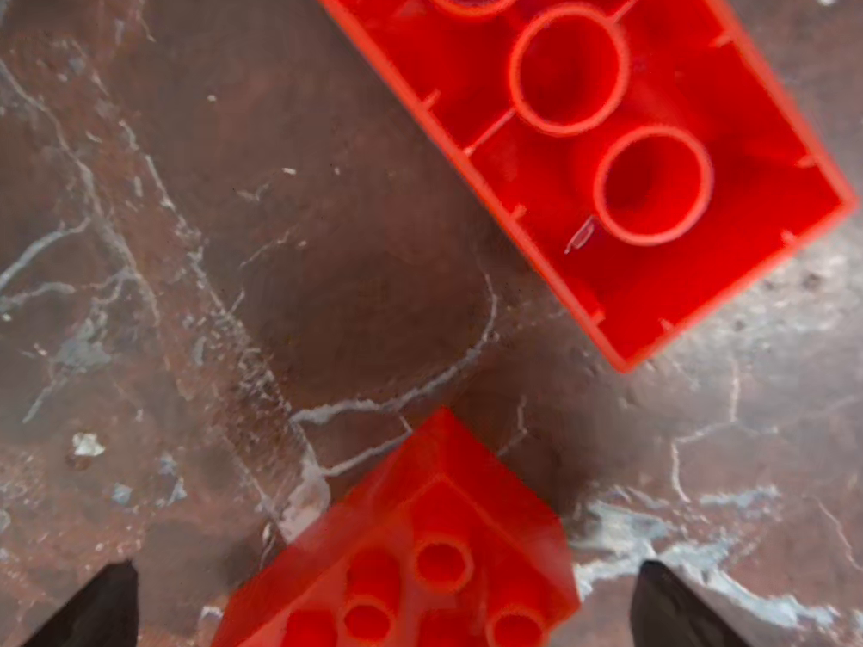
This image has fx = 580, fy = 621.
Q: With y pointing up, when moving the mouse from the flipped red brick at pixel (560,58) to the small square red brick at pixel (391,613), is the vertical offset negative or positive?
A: Negative.
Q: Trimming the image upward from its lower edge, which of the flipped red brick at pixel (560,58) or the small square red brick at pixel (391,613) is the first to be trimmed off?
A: The small square red brick.
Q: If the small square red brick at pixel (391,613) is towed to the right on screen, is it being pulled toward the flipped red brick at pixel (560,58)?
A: Yes.
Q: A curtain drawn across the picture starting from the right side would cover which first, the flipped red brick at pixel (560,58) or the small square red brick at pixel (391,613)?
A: The flipped red brick.
